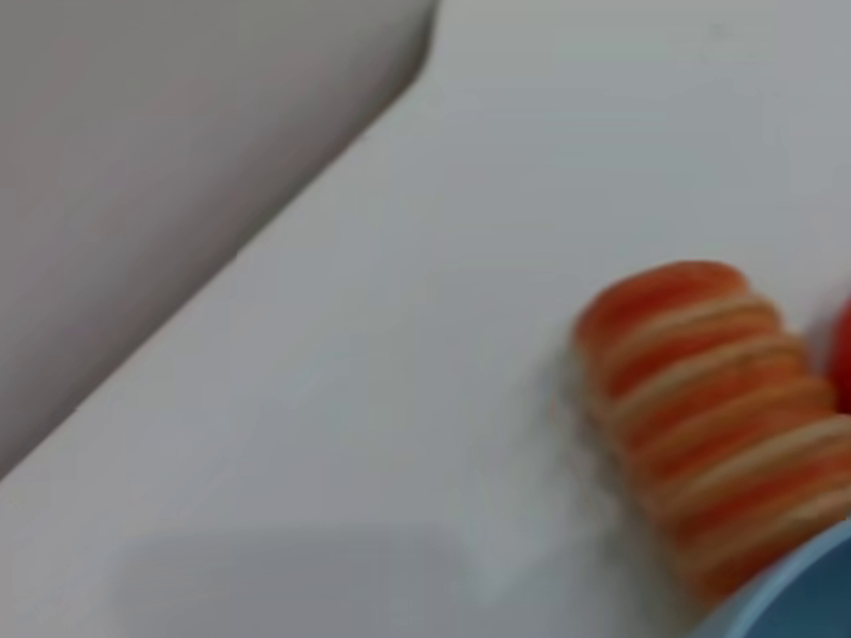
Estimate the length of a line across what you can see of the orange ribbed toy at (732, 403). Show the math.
Actual span ~ 5.9 cm
Opposite edges: (620, 471), (808, 359)
Apparent span = sqrt((808 - 620)**2 + (471 - 359)**2) = 219 px
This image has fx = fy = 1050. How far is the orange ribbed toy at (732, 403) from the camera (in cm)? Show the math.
Distance from the camera = focal length * actual span / apparent span = 1050 * 5.9 / 219 = 28.3 cm
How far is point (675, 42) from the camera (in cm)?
39.6
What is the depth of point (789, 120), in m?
0.371
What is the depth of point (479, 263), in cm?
35.7
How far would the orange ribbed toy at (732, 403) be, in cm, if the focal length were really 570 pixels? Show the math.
Distance from the camera = focal length * actual span / apparent span = 570 * 5.9 / 219 = 15.4 cm
